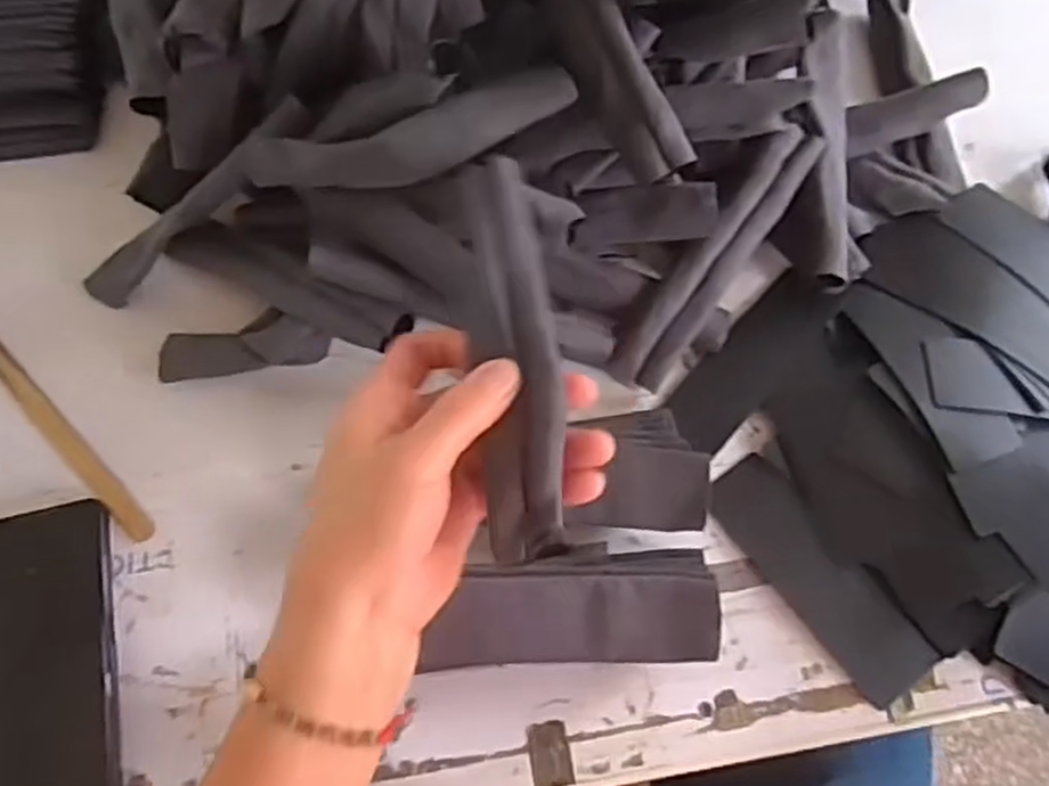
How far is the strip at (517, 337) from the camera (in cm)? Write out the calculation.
Endpoints: (497, 156), (535, 559)
True size ≈ 16.8 cm
Apparent size = √((535 - 497)² + (559 - 156)²) = 405 px
Focal length ≈ 840 px
Depth = focal length × true size / apparent size = 840 × 16.8 / 405 = 34.8 cm
